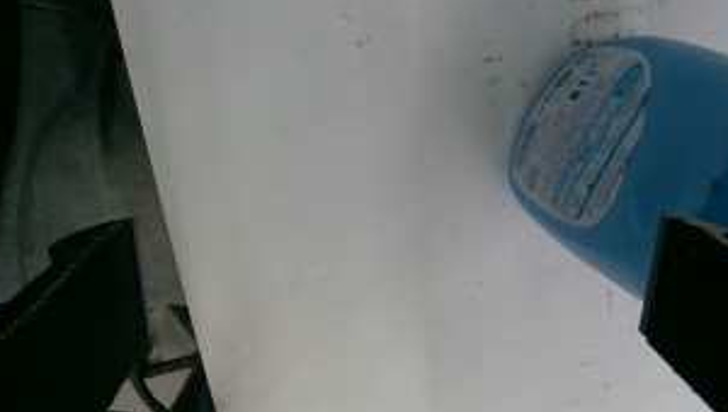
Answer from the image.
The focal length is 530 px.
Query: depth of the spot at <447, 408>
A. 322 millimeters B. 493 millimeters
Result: A
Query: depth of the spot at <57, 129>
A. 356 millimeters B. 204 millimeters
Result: A
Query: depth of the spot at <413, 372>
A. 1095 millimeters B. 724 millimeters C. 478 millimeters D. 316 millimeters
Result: D
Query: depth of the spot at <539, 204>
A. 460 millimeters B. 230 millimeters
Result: B
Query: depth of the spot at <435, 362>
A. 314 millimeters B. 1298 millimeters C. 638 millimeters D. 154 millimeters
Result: A
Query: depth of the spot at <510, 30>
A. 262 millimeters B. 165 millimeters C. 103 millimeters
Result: A
